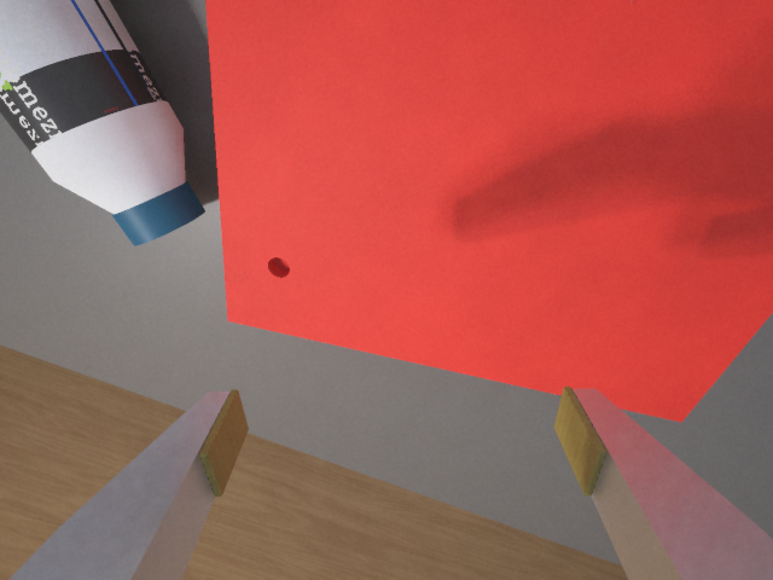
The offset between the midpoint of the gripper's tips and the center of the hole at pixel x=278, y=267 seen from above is 5.8 centimeters.
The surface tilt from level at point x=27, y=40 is 31°.
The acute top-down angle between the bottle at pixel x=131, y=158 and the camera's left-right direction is 69°.
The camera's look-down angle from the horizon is 58°.
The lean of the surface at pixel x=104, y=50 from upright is 16°.
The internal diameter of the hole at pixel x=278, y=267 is 0.9 centimeters.
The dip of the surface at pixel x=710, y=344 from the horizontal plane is 0°.
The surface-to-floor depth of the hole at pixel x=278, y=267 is 0.6 centimeters.
